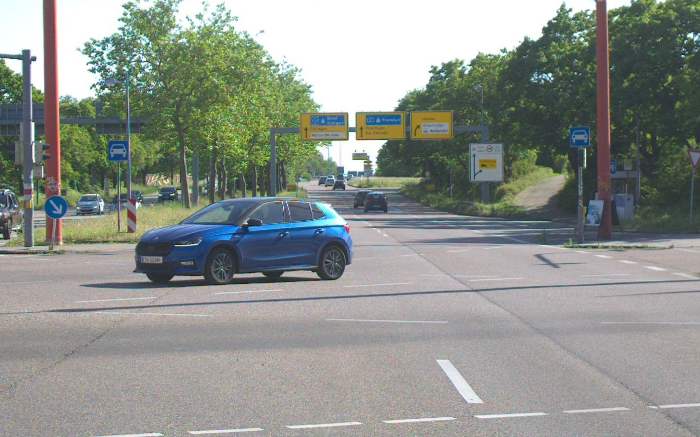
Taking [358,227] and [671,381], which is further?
[358,227]

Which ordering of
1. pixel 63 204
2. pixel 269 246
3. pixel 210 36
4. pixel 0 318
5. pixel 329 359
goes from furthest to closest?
pixel 210 36, pixel 63 204, pixel 269 246, pixel 0 318, pixel 329 359

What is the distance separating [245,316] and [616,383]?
7.37 metres

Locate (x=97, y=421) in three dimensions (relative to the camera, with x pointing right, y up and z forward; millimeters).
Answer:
(-1717, -1373, 11565)

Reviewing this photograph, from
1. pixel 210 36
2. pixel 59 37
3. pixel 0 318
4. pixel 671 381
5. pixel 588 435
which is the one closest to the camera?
pixel 588 435

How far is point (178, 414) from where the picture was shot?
11.9 m

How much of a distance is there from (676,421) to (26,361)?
625 centimetres

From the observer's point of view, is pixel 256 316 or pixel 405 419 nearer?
pixel 405 419

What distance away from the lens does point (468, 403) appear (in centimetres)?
1249

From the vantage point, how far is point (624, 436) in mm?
11095

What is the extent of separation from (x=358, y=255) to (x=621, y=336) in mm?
11910

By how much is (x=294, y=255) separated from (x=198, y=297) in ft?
15.0

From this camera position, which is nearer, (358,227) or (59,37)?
(358,227)

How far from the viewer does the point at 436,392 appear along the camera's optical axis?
1327cm

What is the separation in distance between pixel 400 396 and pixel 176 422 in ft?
6.80

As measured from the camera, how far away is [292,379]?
46.4 feet

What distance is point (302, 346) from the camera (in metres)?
17.0

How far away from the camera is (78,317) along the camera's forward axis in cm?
2026

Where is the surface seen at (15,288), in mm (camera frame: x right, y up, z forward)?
(-5279, -1095, 26805)

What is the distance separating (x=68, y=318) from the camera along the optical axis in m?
20.2

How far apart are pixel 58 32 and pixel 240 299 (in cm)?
2520

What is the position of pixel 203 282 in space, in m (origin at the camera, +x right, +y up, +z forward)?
(-2.42, -1.06, 28.14)

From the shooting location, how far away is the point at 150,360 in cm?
1549
